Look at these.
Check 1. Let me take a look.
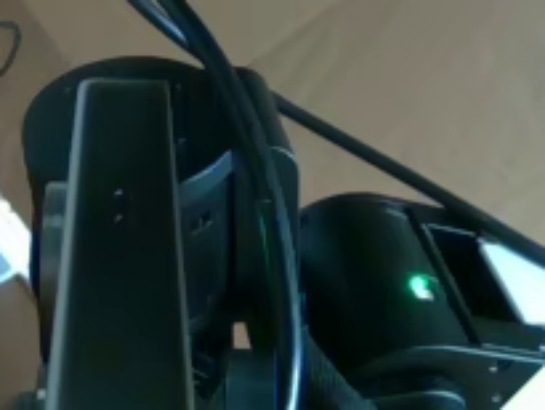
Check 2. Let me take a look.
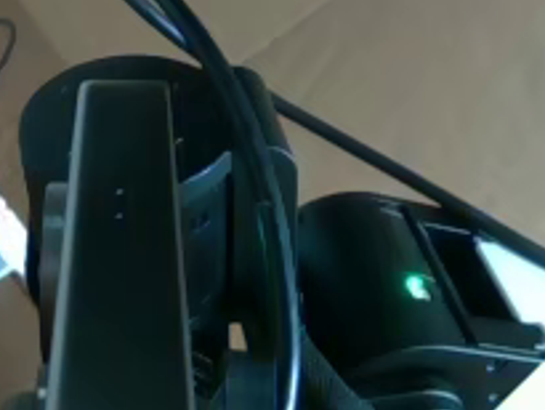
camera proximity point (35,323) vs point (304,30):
point (35,323)
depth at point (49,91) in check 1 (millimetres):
230
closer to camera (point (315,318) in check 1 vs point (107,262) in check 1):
point (107,262) in check 1
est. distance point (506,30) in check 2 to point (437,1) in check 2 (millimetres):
80
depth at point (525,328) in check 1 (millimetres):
287
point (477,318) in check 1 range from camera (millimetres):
282
